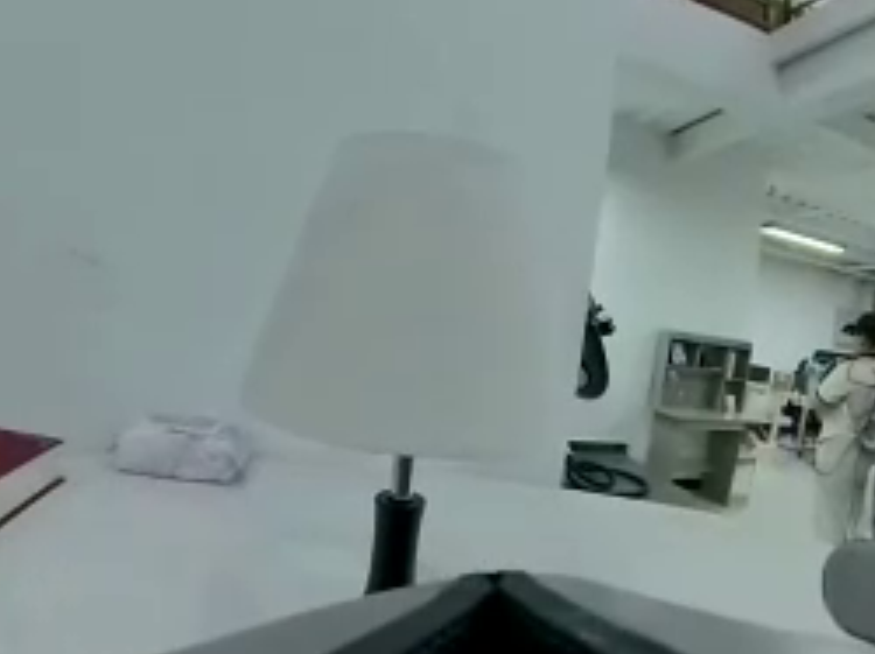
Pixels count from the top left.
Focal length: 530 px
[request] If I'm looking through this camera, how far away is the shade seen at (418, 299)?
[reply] 0.27 m.
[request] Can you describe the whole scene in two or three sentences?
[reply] A lamp with a pale shade and a dark stem stands in front of a white wall, with a whitish bundle or packet and part of a red item on the left. To the right, the view opens into a bright room with a shelving unit, a ceiling light and a person at the edge. Part of the gripper shows along the bottom.
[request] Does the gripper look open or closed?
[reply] It looks closed, though it's only partly visible.
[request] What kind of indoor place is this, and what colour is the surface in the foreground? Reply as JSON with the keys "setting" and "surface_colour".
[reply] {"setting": "a workspace or lab-like room", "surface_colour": "white"}
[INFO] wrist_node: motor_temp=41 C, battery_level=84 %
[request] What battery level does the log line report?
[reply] The log line reports a battery level of 84 %.
